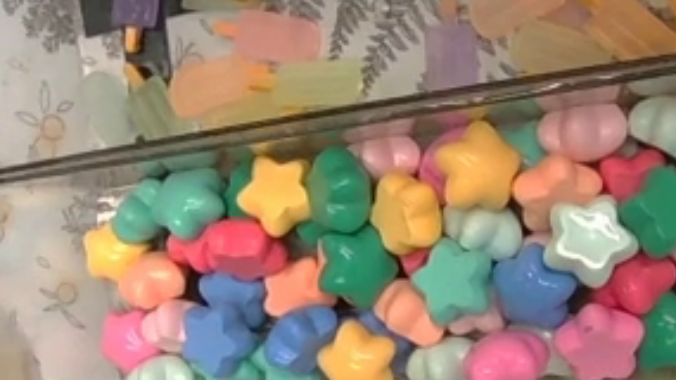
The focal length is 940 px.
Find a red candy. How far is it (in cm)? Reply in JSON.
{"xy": [620, 172], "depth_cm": 24.6}
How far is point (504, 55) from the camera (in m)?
0.273
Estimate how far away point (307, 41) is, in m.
0.293
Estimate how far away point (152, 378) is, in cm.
29.9
